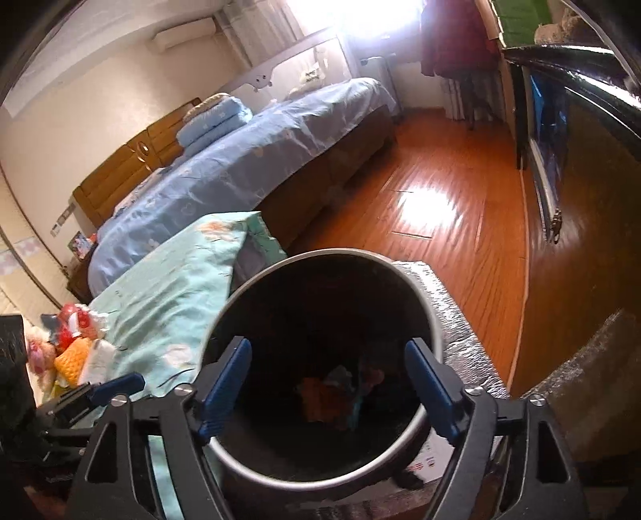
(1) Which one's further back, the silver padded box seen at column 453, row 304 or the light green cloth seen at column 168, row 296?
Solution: the silver padded box
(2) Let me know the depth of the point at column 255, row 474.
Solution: about 11.3 cm
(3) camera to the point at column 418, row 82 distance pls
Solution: about 161.4 cm
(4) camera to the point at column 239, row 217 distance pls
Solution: about 41.4 cm
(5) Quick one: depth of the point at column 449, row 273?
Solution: about 69.9 cm
